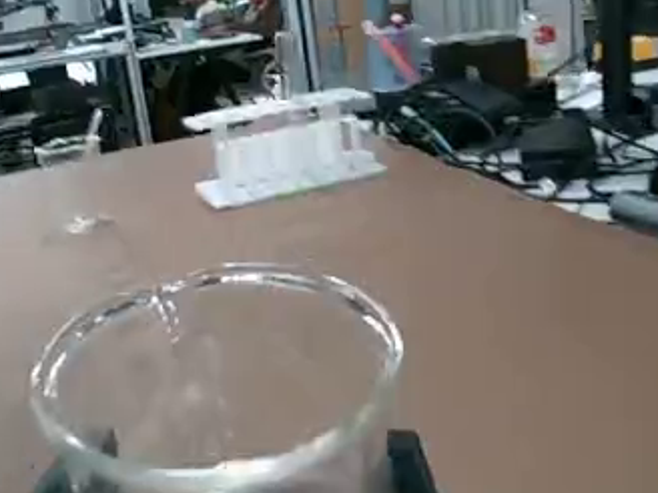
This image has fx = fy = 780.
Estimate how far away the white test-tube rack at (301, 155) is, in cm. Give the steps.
Physical size ≈ 18.4 cm
Opposite edges: (215, 167), (363, 139)
Size in the image = √((363 − 215)² + (167 − 139)²) = 151 px
Distance = focal length × physical size / size in the image = 780 × 18.4 / 151 = 95.0 cm
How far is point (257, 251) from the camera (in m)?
0.732
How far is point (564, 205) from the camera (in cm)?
76.9
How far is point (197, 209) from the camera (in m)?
0.899
